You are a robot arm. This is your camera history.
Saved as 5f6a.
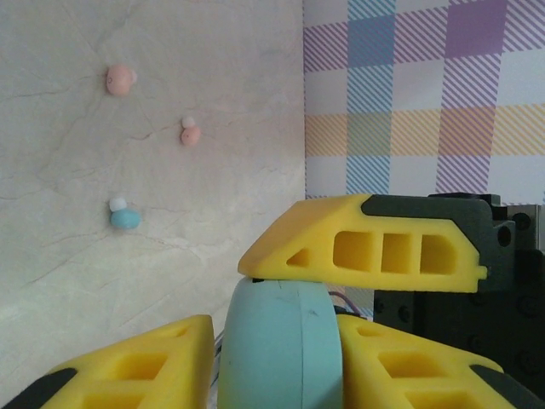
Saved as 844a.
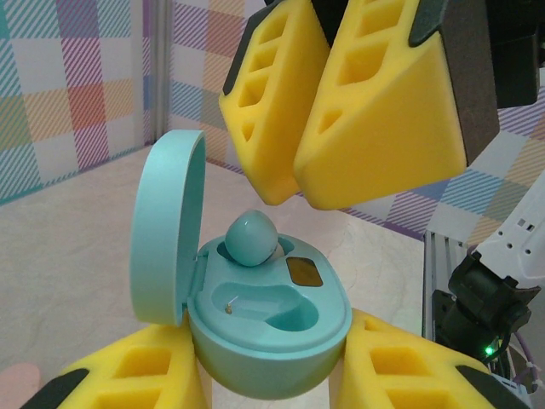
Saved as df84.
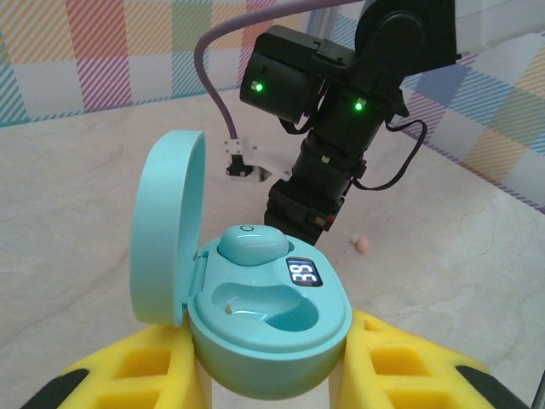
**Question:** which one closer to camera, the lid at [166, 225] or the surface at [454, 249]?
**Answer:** the lid at [166, 225]

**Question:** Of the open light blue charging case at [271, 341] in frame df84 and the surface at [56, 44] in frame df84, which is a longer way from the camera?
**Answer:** the surface at [56, 44] in frame df84

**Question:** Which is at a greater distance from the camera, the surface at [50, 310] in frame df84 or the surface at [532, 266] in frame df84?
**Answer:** the surface at [532, 266] in frame df84

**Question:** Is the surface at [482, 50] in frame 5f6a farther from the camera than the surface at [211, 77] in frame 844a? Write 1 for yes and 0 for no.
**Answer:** 0

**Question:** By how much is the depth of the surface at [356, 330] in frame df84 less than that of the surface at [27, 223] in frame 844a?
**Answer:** 470 mm

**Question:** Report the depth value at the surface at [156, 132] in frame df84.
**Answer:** approximately 571 mm

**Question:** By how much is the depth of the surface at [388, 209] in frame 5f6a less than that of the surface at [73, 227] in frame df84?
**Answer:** 298 mm

